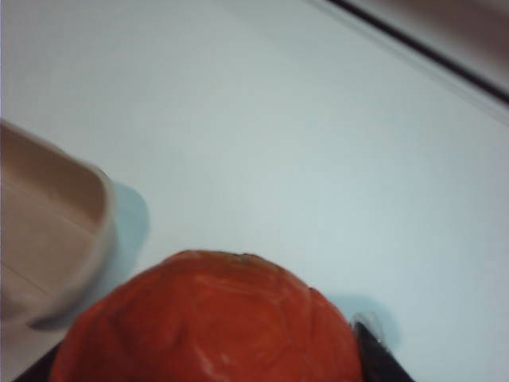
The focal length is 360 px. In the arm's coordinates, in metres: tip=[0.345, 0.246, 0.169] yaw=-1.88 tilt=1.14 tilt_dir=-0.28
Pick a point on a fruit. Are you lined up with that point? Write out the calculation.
Fruit: pixel (207, 319)
Going straight down, the gripper lands at: (225, 330)
Error right in the image: about 0.002 m
Error up in the image: about -0.005 m (measured parallel to the ground, though from here the point appears above the landing spot)
Image right, in the arm's axes = (cos(yaw), sin(yaw)) = (cos(-1.88), sin(-1.88)) = (-0.304, -0.953)
Image up, in the arm's axes = (-sin(yaw), cos(yaw)) = (0.953, -0.304)
Move = error right * image right + error up * image up = 0.002 * (-0.304, -0.953) + (-0.005) * (0.953, -0.304) = (-0.005, 0.000) m
New position = tip + move = (0.345, 0.246) + (-0.005, 0.000) = (0.340, 0.246) m
Length of the move = sqrt((-0.005)^2 + 0.000^2) = 0.005 m
Lined up (within 0.02 m)? 0.005 < 0.02, so yes
